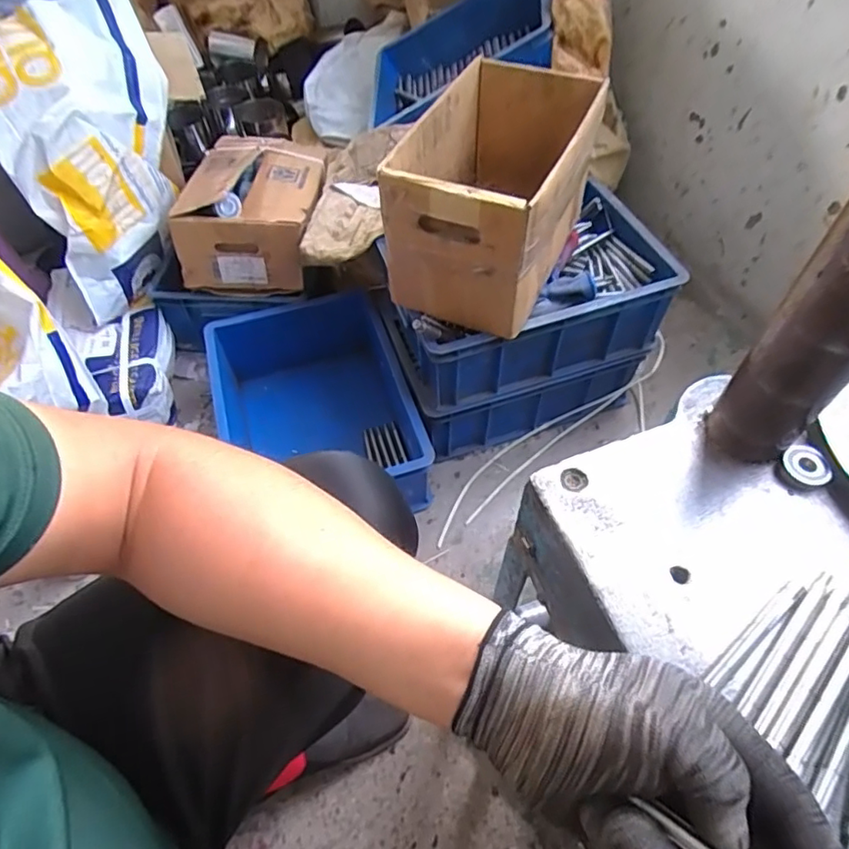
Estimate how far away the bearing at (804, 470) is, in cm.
44.9
